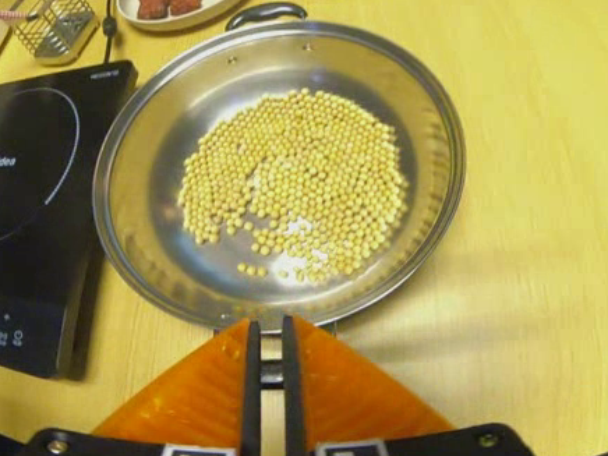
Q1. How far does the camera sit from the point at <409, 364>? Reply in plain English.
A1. The point at <409, 364> sits about 29.2 cm away.

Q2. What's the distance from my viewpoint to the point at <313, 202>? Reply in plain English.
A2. Roughly 32.9 cm from the viewpoint.

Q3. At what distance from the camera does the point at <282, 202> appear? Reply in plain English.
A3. Approximately 33.2 cm.

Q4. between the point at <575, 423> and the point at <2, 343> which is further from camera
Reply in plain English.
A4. Probably the point at <2, 343>.

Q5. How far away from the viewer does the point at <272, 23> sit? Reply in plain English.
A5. Roughly 33.2 cm from the viewpoint.

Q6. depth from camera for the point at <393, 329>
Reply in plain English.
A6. About 30.4 cm from the camera.

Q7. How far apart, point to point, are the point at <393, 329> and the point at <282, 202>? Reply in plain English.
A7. Around 13.4 cm.

